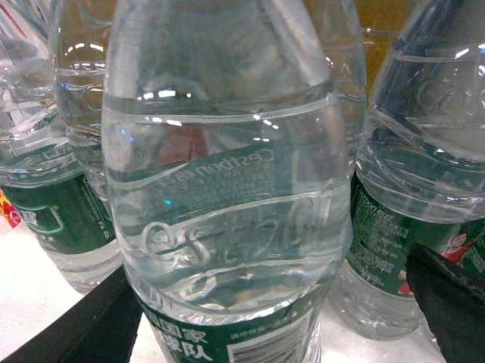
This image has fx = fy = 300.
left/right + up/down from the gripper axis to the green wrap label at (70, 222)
left 108 mm, down 30 mm
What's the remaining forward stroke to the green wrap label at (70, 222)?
about 58 mm
